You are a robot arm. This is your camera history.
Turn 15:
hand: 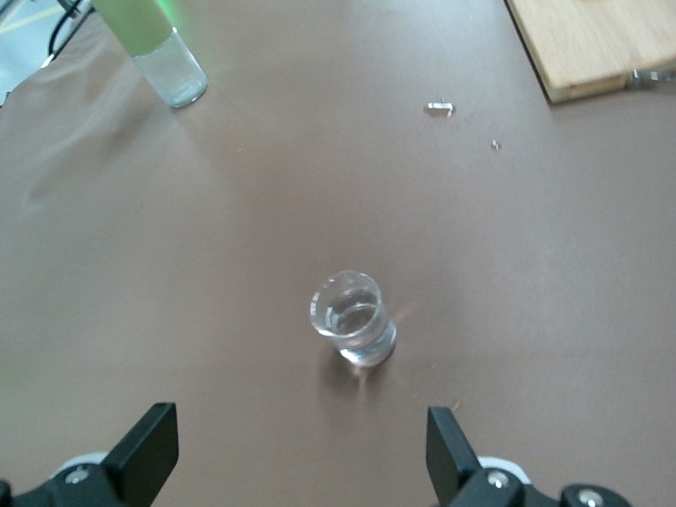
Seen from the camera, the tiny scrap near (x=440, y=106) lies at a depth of 17.6 in.
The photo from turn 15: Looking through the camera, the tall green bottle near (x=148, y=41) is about 21.3 in away.
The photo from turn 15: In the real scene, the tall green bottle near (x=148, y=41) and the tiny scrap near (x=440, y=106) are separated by 14.8 in, point to point.
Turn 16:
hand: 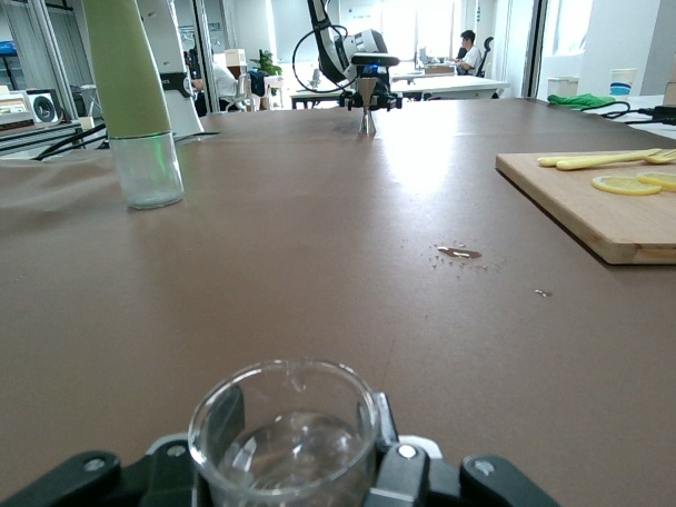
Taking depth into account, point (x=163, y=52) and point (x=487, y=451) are 40.9 in apart.
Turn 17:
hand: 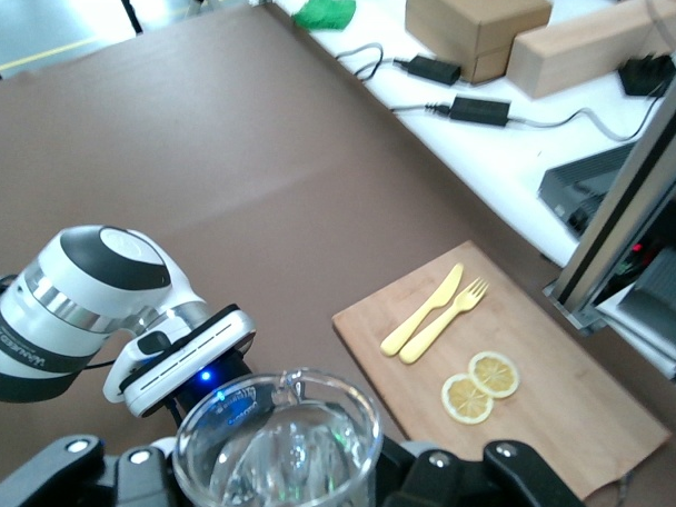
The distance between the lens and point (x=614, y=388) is 19.5 in.
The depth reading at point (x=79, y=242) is 14.0 in.
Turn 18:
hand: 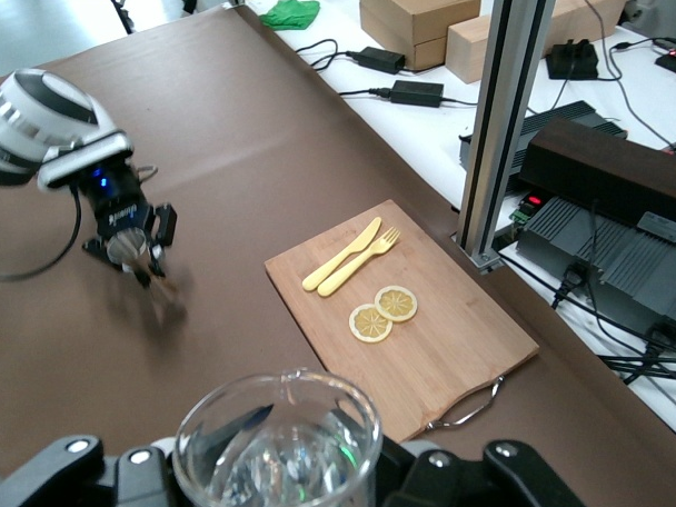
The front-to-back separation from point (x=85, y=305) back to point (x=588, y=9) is 10.5 in.
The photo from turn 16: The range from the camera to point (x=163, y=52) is 37.3 in.
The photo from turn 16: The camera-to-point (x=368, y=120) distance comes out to 37.6 in.
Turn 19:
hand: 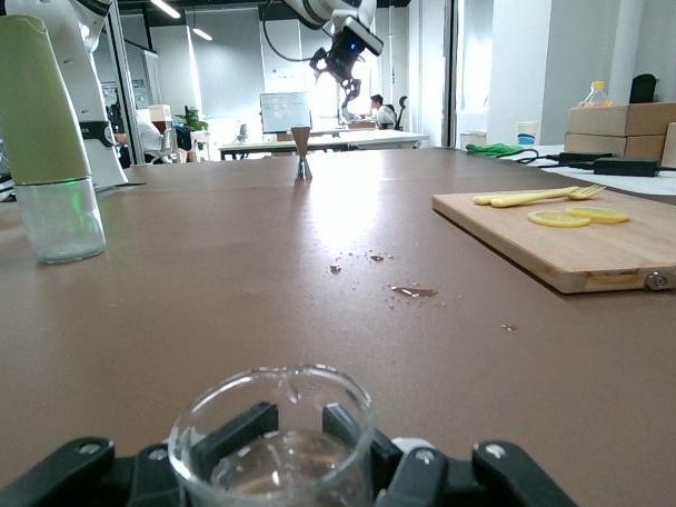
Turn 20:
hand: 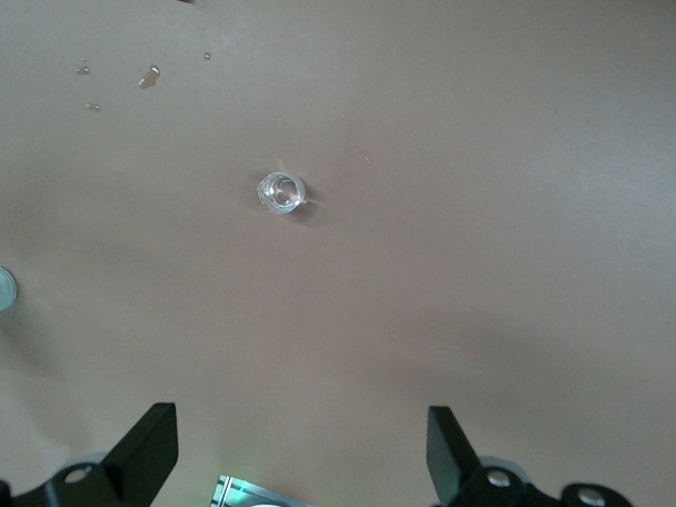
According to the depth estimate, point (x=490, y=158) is 21.2 in from the camera.
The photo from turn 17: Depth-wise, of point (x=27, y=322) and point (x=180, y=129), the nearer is point (x=27, y=322).
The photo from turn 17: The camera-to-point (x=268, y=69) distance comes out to 40.1 in.
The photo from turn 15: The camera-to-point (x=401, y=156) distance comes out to 16.7 in.
